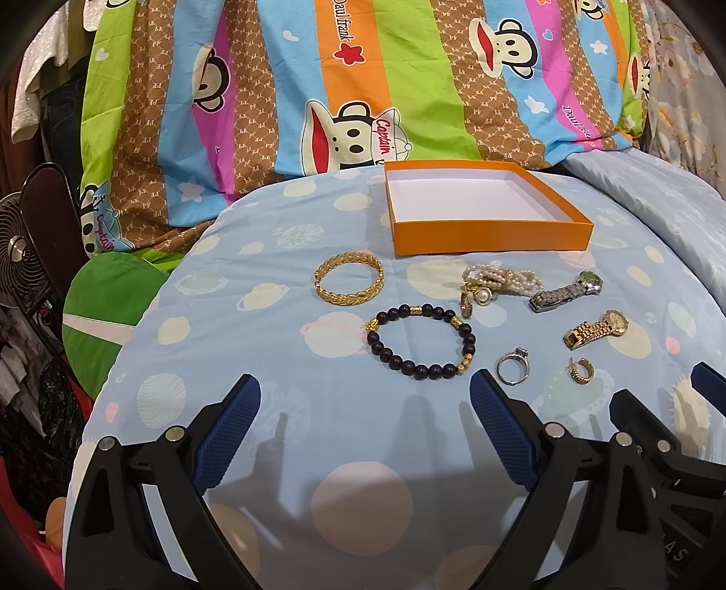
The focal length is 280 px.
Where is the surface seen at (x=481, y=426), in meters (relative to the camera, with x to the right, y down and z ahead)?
(0.062, 0.068, 0.125)

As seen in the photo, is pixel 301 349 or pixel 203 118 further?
pixel 203 118

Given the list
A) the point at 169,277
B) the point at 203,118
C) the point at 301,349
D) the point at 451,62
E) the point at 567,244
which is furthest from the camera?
the point at 203,118

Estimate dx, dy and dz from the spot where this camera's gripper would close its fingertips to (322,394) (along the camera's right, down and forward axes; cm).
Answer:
(-2.3, 2.2, 2.2)

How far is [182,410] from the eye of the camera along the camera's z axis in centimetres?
14.6

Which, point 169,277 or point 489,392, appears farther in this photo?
point 169,277

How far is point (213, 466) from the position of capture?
66 mm

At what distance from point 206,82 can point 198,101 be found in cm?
5.8

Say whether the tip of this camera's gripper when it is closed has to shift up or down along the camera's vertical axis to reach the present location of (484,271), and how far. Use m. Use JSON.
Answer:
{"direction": "up", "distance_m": 0.052}

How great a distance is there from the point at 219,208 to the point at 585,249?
64.7 centimetres

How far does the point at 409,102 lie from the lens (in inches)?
18.14

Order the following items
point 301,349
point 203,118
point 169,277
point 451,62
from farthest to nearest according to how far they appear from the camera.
point 203,118 > point 451,62 > point 169,277 > point 301,349

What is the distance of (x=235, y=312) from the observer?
0.703 feet

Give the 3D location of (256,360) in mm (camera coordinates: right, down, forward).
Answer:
(-71, 44, 175)

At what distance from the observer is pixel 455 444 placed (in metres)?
0.120

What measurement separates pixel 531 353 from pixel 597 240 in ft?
0.690

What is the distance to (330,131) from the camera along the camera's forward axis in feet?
1.514

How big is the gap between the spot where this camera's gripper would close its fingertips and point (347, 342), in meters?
0.050

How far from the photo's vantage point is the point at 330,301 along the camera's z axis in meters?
0.210

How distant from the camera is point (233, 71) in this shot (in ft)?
1.513

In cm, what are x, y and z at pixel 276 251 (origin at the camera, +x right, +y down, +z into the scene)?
(-8.9, -4.5, 27.5)

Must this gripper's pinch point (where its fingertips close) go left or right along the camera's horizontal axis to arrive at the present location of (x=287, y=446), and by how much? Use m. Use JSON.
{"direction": "left", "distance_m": 0.040}

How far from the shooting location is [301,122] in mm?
476

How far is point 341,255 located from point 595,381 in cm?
22.6

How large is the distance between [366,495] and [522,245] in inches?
9.27

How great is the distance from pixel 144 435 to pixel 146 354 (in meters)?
0.081

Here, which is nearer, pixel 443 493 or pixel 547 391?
pixel 443 493
